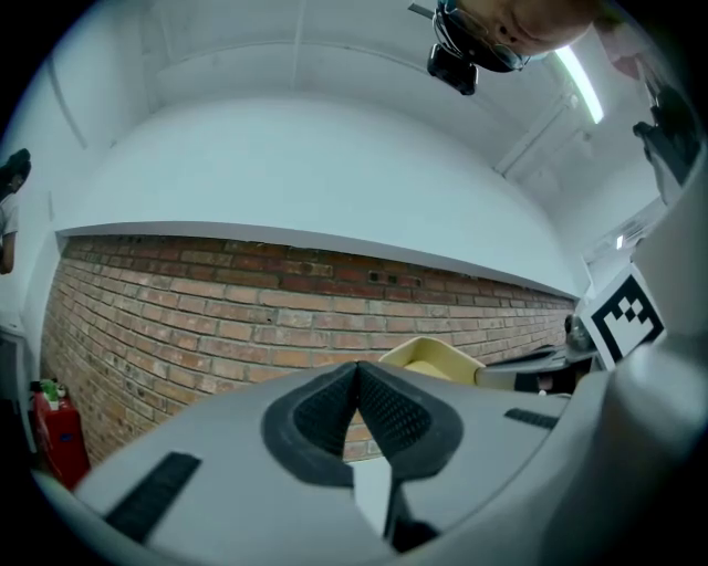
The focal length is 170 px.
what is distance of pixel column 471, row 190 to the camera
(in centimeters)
84.6 cm
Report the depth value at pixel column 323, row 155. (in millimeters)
592 mm
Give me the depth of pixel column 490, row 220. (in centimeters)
77.6 cm
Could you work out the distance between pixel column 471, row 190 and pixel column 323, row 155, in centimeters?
90.1 cm
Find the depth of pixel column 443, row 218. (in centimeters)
62.7 cm
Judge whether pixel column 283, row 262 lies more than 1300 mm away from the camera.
no
